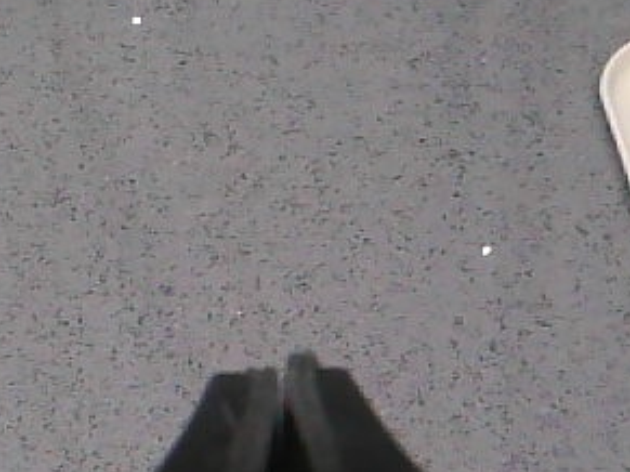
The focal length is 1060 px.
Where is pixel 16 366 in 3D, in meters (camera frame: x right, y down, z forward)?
(-0.132, 0.058, 0.469)

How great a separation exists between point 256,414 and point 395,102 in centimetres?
42.5

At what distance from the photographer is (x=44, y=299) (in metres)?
0.487

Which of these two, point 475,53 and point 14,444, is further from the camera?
point 475,53

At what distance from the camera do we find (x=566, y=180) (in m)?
0.483

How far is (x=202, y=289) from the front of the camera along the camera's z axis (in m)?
0.479

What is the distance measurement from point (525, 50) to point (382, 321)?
0.542ft

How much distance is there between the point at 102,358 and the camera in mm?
466

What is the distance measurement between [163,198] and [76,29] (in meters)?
0.134

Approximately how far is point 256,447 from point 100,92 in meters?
0.474

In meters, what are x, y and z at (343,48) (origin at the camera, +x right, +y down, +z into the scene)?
(0.015, -0.097, 0.547)

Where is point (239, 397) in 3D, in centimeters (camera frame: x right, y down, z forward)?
(-0.8, 1.7, 11.3)

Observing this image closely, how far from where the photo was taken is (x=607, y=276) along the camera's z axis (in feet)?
1.489

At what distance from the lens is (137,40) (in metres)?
0.570

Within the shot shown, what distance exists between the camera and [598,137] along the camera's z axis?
49.4cm

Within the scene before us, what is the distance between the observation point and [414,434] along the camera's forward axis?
428 millimetres

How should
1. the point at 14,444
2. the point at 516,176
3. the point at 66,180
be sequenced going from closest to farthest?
1. the point at 14,444
2. the point at 516,176
3. the point at 66,180

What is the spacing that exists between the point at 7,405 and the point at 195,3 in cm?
24.4

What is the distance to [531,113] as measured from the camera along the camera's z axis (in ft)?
1.661

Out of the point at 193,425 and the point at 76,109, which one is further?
the point at 76,109

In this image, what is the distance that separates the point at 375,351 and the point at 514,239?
81 mm

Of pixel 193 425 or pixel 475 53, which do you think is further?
pixel 475 53

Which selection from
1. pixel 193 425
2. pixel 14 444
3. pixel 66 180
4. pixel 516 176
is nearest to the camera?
pixel 193 425
